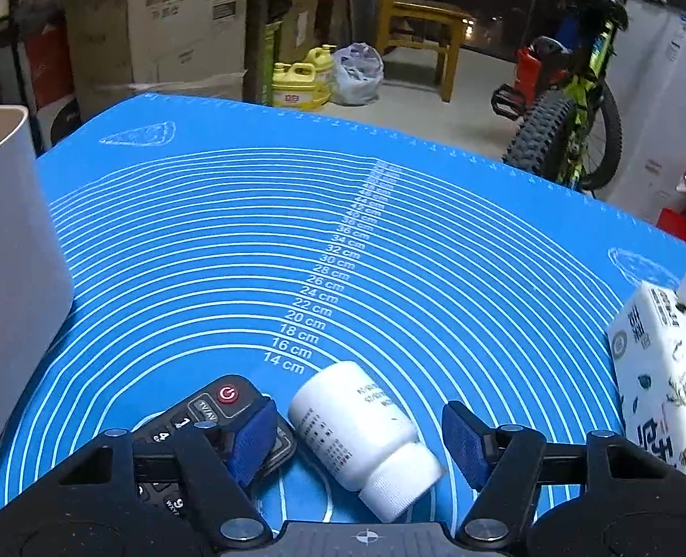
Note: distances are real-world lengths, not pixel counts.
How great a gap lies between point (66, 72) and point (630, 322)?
3.859 feet

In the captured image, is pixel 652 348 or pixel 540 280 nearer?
pixel 652 348

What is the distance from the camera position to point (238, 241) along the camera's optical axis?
26.6 cm

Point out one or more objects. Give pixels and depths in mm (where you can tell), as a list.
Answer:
- white pill bottle (364,437): 141 mm
- blue mat (314,235): 274 mm
- bicycle (569,107): 494 mm
- black remote (211,413)

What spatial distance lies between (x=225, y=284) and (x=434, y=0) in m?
3.097

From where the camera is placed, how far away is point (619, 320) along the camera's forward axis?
0.214 meters

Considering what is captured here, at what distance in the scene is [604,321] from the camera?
240 millimetres

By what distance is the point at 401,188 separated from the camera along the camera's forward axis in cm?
32.4

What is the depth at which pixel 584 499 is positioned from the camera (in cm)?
5.4

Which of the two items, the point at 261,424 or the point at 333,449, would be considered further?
the point at 333,449

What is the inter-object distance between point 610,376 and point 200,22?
1029 millimetres

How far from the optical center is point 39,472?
14.5cm

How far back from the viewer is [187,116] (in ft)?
1.325

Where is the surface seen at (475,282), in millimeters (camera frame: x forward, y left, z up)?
(255, -84, -2)

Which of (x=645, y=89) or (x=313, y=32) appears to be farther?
(x=313, y=32)

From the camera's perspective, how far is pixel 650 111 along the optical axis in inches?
36.94

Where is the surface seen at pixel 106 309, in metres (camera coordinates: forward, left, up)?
(0.218, 0.141, -0.016)

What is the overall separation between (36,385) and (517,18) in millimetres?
3229
